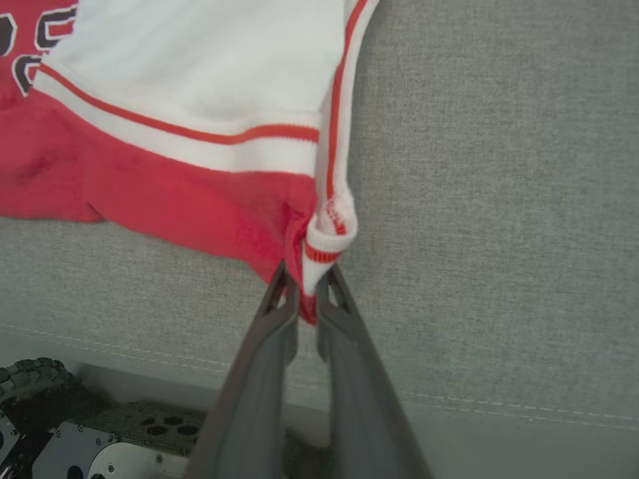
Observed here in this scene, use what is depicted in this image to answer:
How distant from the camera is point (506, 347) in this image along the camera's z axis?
139 mm

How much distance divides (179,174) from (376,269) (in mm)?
94

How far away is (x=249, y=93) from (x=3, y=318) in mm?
192

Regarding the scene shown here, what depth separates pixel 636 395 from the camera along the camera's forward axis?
13.1 centimetres

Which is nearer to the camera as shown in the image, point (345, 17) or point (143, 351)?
point (345, 17)

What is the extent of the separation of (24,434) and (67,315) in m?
0.262

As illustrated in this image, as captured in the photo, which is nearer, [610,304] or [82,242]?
[610,304]

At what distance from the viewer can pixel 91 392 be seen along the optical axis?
389mm

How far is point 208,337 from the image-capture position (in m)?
0.154

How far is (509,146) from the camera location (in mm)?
139

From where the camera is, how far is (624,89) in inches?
5.38

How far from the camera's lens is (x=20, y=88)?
158 mm

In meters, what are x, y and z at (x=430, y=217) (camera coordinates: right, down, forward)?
(0.046, -0.009, 0.142)

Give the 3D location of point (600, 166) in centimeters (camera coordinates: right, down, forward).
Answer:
(11.1, -2.9, 13.5)

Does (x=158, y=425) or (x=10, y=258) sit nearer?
(x=10, y=258)

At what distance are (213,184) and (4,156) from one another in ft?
0.391

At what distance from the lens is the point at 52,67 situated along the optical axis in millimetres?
141
